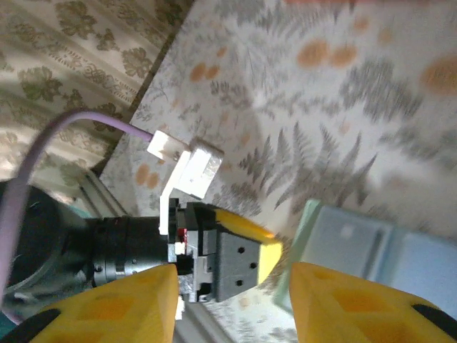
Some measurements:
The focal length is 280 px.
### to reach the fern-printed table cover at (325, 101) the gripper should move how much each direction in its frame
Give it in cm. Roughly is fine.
Looks like 10 cm right, 1 cm up and 24 cm forward.

